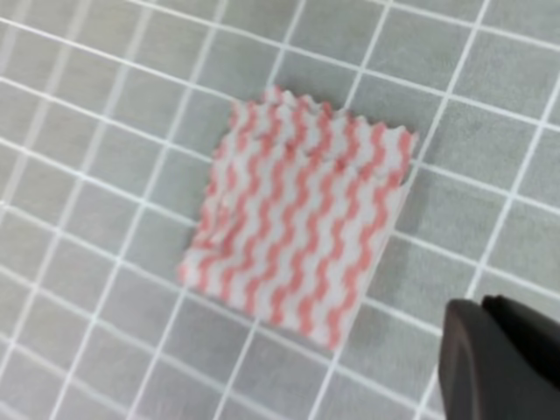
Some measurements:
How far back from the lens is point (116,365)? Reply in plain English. From the look of it, point (116,365) is 314 millimetres from the camera.
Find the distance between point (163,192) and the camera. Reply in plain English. Along the camera's viewing axis, point (163,192) is 318 millimetres out.
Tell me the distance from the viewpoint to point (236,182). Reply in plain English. From where the picture was taken, point (236,182) is about 303 millimetres away.
